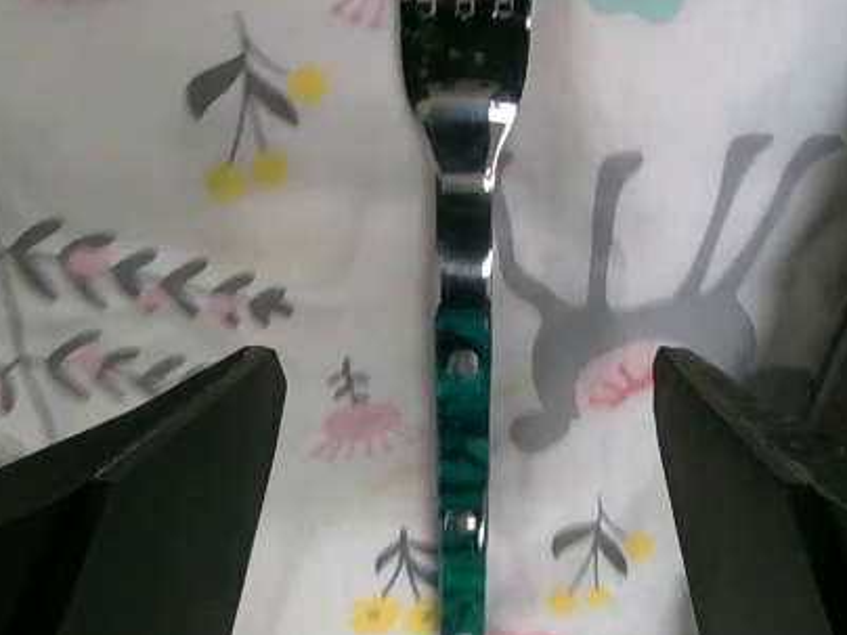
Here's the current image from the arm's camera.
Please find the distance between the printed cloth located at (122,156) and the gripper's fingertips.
76 millimeters
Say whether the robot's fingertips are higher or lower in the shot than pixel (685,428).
higher
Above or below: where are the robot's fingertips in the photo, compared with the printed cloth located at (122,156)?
below
